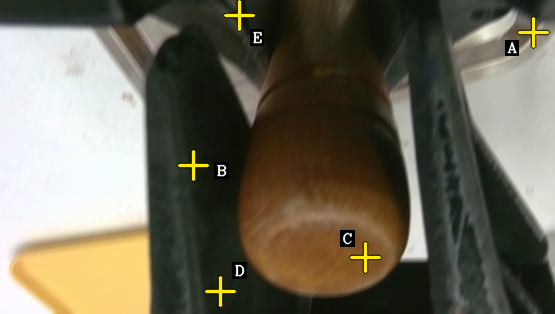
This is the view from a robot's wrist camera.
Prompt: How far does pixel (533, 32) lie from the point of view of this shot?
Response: 24.7 cm

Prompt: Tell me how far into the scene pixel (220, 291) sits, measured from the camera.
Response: 6.8 cm

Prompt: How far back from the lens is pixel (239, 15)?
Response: 8.1 cm

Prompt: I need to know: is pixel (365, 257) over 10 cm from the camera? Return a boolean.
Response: False

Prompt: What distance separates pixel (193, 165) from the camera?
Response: 6.3 cm

